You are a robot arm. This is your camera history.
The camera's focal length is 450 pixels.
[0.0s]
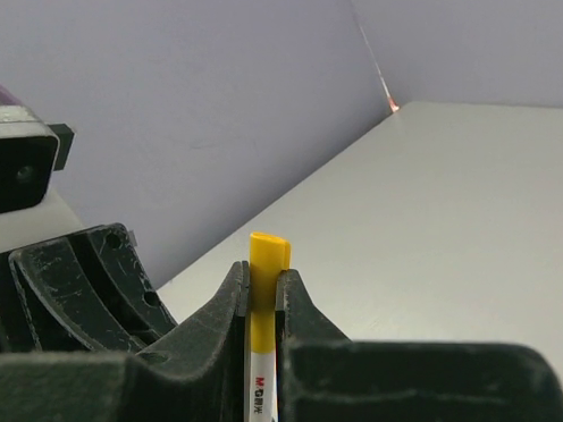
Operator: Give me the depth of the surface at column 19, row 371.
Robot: 3.3 cm from the camera.
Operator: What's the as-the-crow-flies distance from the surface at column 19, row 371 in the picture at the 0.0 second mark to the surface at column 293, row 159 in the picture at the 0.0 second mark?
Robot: Best guess: 83.4 cm.
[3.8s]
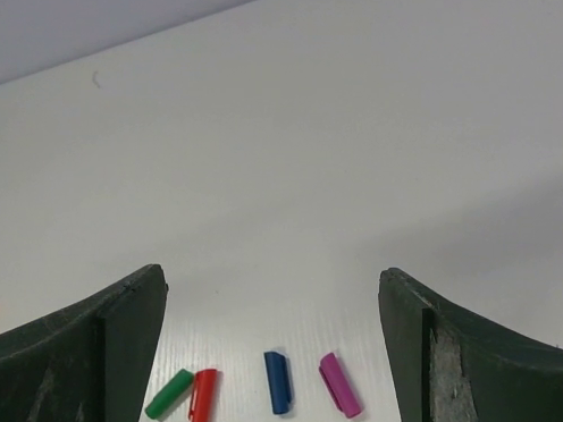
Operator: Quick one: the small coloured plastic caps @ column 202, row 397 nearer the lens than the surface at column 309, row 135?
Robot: yes
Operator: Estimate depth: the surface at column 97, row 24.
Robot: Its depth is about 57.4 cm.
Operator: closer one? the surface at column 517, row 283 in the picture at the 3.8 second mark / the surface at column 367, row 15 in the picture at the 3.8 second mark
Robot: The surface at column 517, row 283 in the picture at the 3.8 second mark sits closer.
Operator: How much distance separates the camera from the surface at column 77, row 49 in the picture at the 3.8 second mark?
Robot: That's 59.9 cm.
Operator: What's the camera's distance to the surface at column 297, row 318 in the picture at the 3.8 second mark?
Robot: Roughly 32.7 cm.
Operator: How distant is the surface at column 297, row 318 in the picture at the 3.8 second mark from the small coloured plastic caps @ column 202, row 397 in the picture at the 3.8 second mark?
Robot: Estimated: 8.7 cm.
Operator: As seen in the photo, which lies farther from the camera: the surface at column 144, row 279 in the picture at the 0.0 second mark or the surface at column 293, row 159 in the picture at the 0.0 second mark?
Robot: The surface at column 293, row 159 in the picture at the 0.0 second mark, I'd say.
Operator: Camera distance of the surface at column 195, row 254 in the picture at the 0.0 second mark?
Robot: 81.0 cm, roughly.
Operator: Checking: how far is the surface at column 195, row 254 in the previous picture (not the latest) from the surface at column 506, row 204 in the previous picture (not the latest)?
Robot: Somewhere around 51.9 cm.
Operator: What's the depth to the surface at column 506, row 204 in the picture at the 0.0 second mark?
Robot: It's about 51.1 cm away.
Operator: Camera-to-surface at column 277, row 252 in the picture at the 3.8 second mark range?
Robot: I'd say 36.2 cm.
